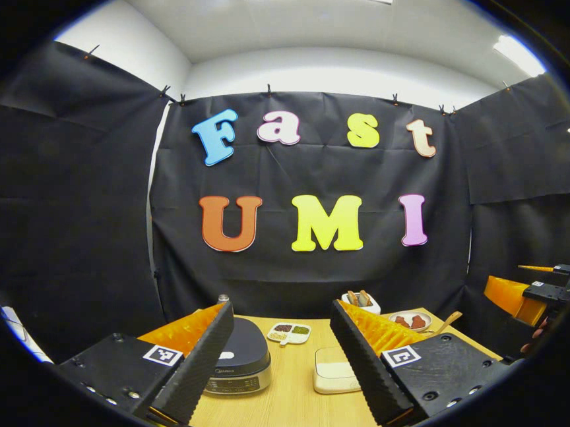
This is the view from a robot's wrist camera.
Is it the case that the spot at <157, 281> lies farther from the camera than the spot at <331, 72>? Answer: No
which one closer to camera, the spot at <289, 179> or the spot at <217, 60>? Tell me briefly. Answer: I'd say the spot at <289, 179>.
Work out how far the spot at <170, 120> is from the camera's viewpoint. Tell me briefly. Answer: I'd say 98.8 cm.
